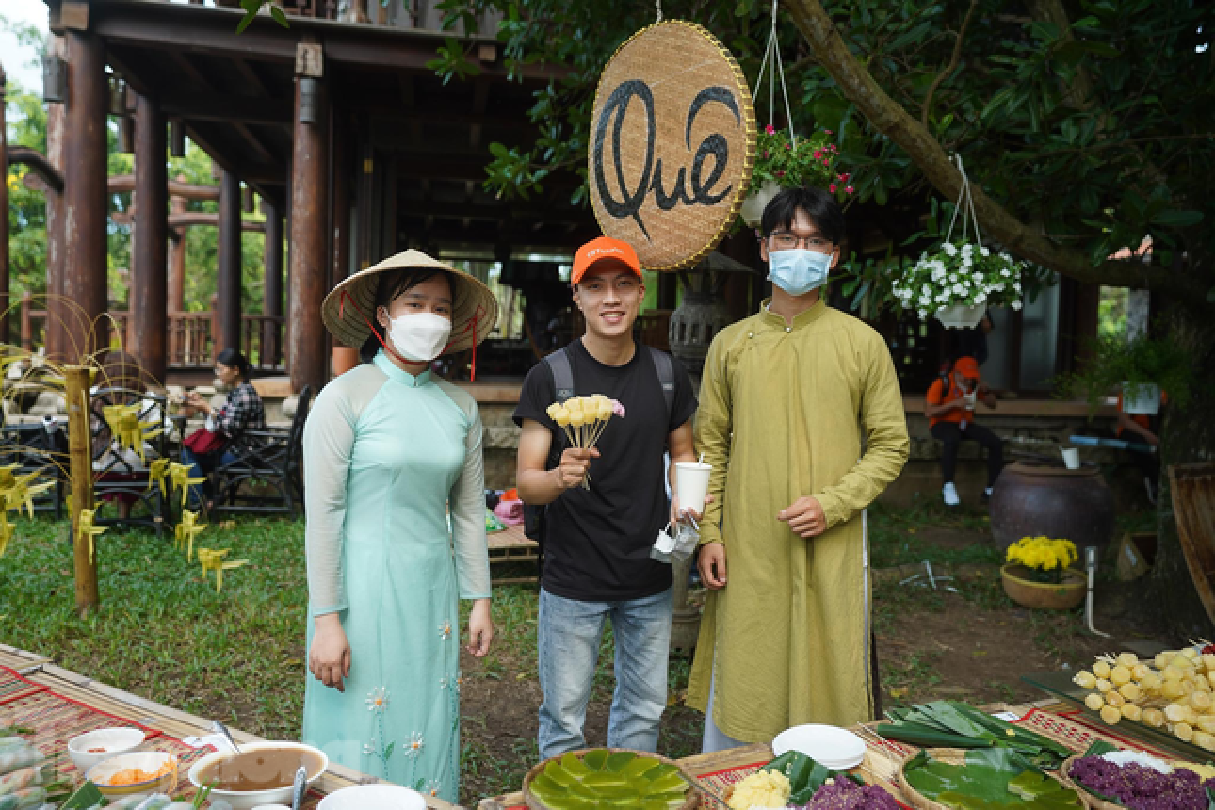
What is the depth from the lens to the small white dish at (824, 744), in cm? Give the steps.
Edge pixels: (775, 737), (864, 758)
True size parallel to the image plane ≈ 20.5 cm
Size in pixels = √((864 − 775)² + (758 − 737)²) = 91 px
Focal length ≈ 850 px
Depth = focal length × true size / size in pixels = 850 × 20.5 / 91 = 191.5 cm
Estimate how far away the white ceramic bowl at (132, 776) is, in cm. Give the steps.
Edge pixels: (87, 779), (178, 764)
True size parallel to the image plane ≈ 17.4 cm
Size in pixels = √((178 − 87)² + (779 − 764)²) = 92 px
Depth = focal length × true size / size in pixels = 850 × 17.4 / 92 = 160.8 cm
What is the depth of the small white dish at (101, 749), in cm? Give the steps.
Edge pixels: (71, 760), (141, 729)
True size parallel to the image plane ≈ 15.6 cm
Size in pixels = √((141 − 71)² + (760 − 729)²) = 77 px
Depth = focal length × true size / size in pixels = 850 × 15.6 / 77 = 172.2 cm
